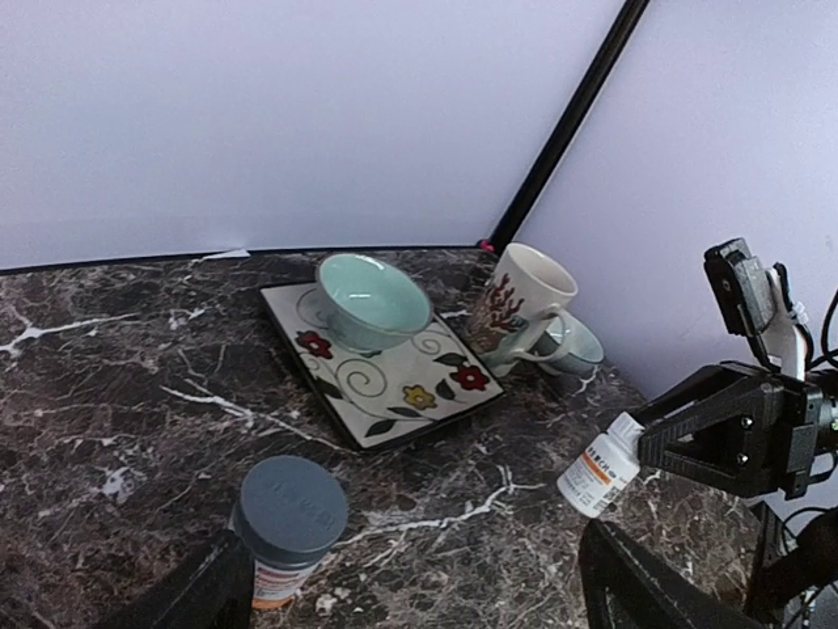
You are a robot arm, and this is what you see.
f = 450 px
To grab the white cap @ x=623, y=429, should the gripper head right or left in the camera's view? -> Right.
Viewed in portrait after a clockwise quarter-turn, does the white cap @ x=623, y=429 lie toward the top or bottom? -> Bottom.
